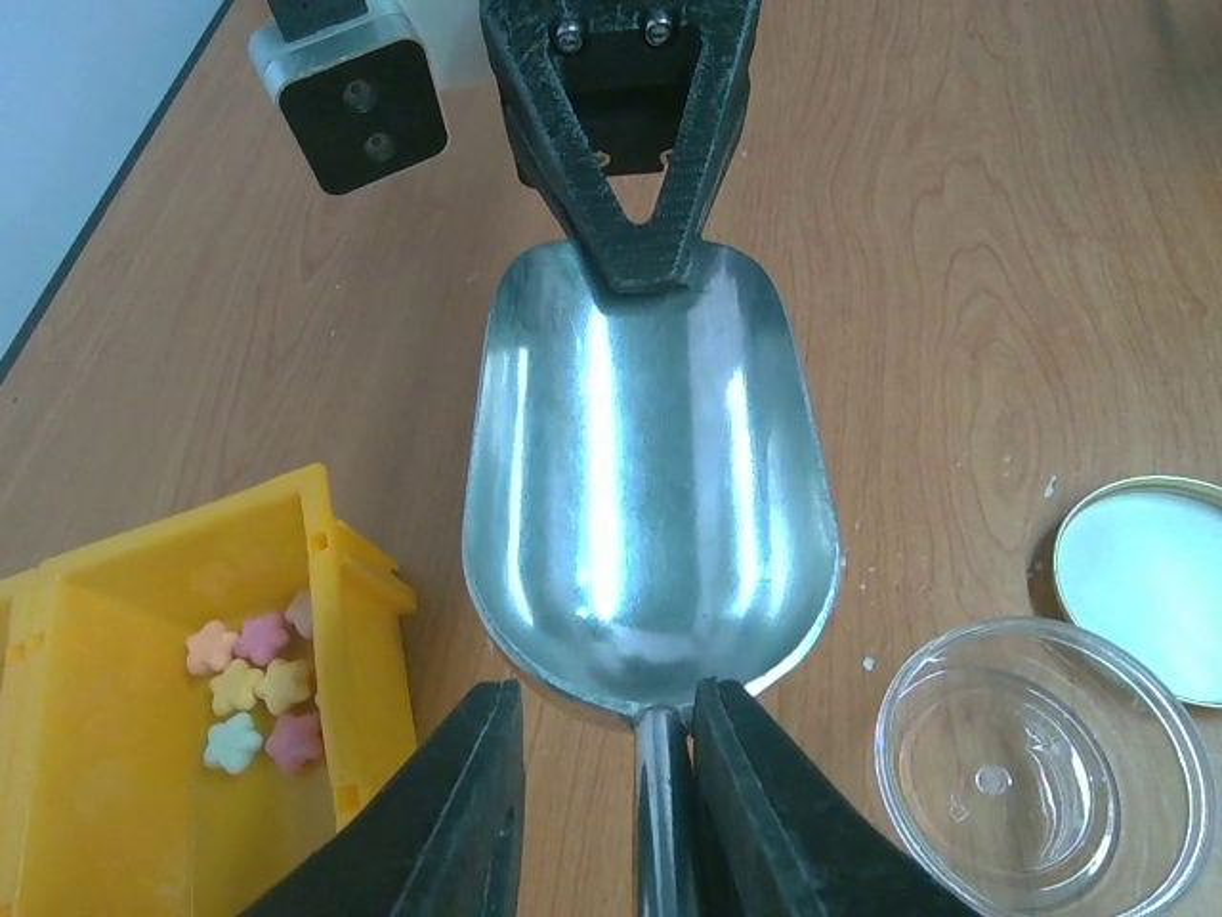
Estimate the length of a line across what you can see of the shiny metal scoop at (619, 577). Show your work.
True size ≈ 6.0 cm
Opposite edges: (466, 577), (839, 577)
Apparent size = 839 - 466 = 373 px
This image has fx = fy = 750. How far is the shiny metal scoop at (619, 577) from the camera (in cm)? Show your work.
Distance = focal length · true size / apparent size = 750 · 6.0 / 373 = 12.1 cm
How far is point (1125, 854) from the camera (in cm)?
23.8
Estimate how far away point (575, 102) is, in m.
0.194
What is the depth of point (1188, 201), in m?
0.351
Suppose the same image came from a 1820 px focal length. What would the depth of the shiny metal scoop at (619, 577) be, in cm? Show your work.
Distance = focal length · true size / apparent size = 1820 · 6.0 / 373 = 29.3 cm
